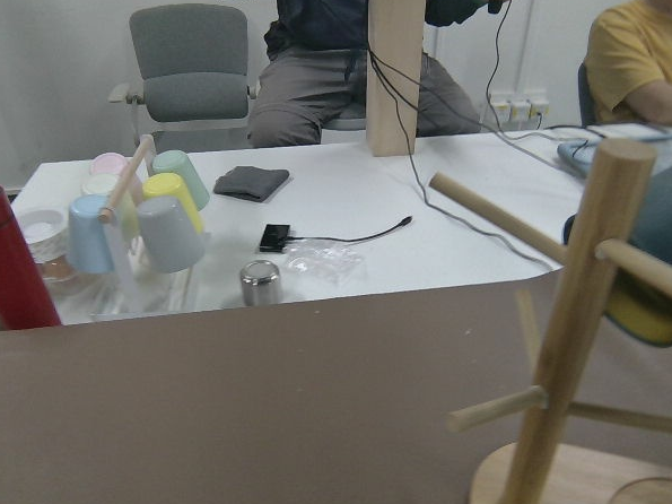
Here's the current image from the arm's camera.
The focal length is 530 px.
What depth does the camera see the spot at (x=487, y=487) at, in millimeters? 394 mm
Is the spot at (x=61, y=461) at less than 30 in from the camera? yes
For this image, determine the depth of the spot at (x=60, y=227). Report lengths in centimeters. 69.6 cm
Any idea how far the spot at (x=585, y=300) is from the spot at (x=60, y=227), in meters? 0.657 m
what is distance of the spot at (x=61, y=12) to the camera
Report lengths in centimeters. 207.9 cm
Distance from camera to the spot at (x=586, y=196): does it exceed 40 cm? no
